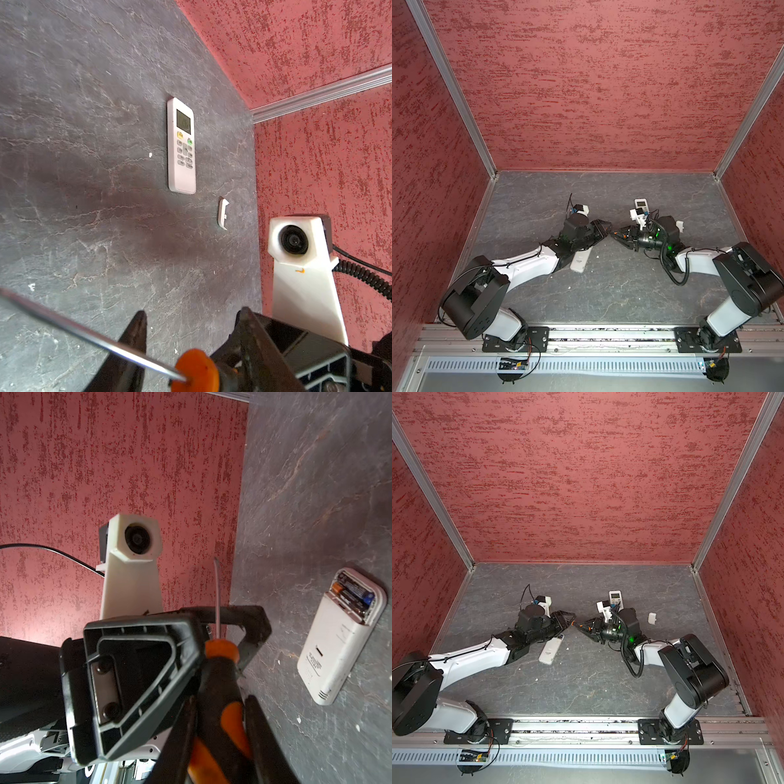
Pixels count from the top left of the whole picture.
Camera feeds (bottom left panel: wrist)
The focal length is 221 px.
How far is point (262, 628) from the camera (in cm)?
11.6
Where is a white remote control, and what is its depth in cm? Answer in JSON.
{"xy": [339, 650], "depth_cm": 20.7}
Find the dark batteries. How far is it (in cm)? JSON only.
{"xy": [354, 595], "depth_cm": 19.9}
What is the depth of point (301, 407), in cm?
32.6
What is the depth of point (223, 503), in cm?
67.9
